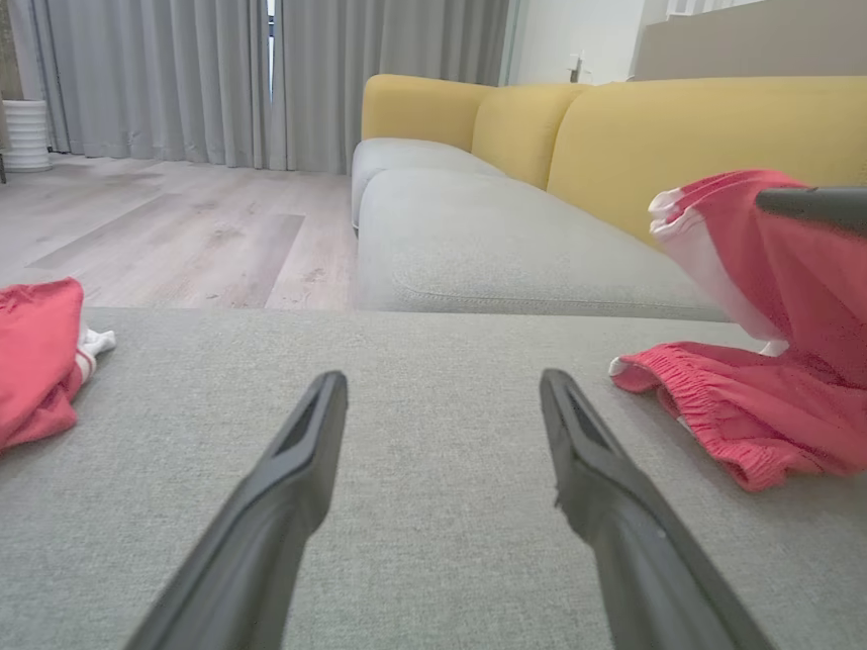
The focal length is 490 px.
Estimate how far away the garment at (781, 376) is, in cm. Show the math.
True size ~ 13.5 cm
Edge pixels: (726, 467), (865, 240)
Size in the image = sqrt((865 - 726)**2 + (467 - 240)**2) = 266 px
Depth = focal length * true size / size in the image = 490 * 13.5 / 266 = 24.9 cm
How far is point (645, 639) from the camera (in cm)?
6.0
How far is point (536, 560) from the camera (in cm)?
21.7
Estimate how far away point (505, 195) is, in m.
1.168
